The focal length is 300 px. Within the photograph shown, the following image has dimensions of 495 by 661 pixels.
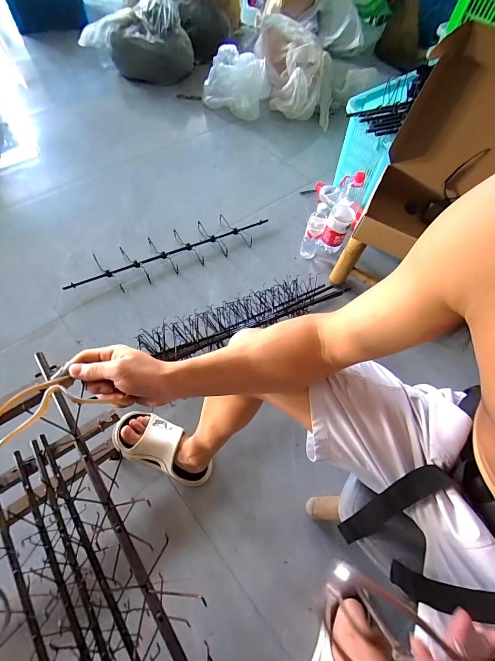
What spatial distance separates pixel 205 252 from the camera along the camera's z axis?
3.276ft

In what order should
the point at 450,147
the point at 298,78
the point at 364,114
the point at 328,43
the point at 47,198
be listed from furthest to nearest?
the point at 328,43 > the point at 298,78 > the point at 47,198 > the point at 364,114 > the point at 450,147

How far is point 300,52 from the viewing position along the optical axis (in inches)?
52.31

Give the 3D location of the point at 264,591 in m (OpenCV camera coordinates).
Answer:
(0.035, 0.526, 0.615)

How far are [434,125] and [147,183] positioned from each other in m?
0.94

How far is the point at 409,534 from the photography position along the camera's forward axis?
0.46 meters

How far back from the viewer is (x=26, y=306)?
848 millimetres

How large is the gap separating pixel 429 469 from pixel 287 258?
0.79 meters

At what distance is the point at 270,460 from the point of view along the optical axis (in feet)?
2.50

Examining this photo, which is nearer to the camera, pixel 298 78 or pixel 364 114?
pixel 364 114

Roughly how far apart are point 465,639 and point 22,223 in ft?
4.34

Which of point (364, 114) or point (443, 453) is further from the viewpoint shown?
point (364, 114)

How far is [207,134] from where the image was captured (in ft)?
4.20

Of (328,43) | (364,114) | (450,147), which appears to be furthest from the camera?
(328,43)

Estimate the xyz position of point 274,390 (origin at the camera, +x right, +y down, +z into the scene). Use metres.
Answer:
(0.034, 0.077, 0.394)

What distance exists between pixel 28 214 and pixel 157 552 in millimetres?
1072

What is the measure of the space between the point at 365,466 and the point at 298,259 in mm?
746

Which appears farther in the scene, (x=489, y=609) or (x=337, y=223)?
(x=337, y=223)

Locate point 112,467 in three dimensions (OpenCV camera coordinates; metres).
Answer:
(-0.297, 0.300, 0.670)

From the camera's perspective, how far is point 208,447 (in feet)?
1.98

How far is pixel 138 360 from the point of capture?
0.34 m

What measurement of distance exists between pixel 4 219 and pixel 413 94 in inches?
54.29

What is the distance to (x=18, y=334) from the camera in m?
0.84
